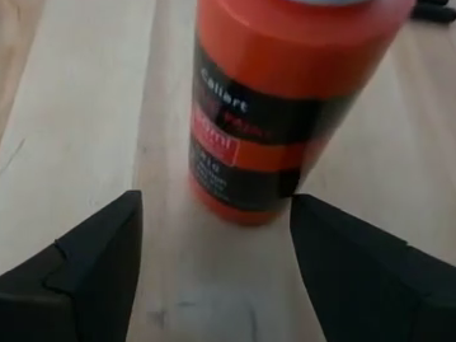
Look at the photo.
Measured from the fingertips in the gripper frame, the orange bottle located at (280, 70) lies 5 millimetres right, 44 millimetres up and 35 millimetres back.
